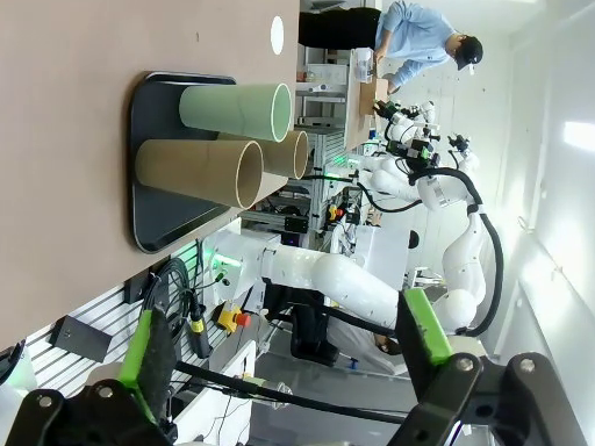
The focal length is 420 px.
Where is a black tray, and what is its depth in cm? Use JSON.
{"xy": [160, 216], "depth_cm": 63.3}
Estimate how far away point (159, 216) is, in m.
0.63
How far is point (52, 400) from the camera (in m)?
0.09
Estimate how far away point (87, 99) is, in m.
0.46
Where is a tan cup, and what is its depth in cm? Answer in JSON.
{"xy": [221, 172], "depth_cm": 49.7}
